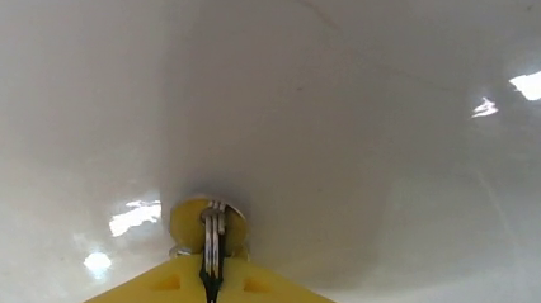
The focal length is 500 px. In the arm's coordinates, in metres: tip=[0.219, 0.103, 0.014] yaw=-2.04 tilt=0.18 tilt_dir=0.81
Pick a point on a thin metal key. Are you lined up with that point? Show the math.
Thin metal key: at (211, 231)
Where the gripper would land: (218, 272)
Error right in the picture ≈ -0.001 m
Error up in the picture ≈ 0.013 m
Picture right, in the arm's axes = (cos(yaw), sin(yaw)) = (cos(-2.04), sin(-2.04)) = (-0.452, -0.892)
Picture up, in the arm's axes = (-sin(yaw), cos(yaw)) = (0.892, -0.452)
Move = error right * picture right + error up * picture up = -0.001 * (-0.452, -0.892) + 0.013 * (0.892, -0.452) = (0.012, -0.005) m
Goal = tip + move = (0.219, 0.103) + (0.012, -0.005) = (0.231, 0.098) m
Distance to move = sqrt(0.012^2 + (-0.005)^2) = 0.013 m
Lined up (within 0.02 m)? 0.013 < 0.02, so yes
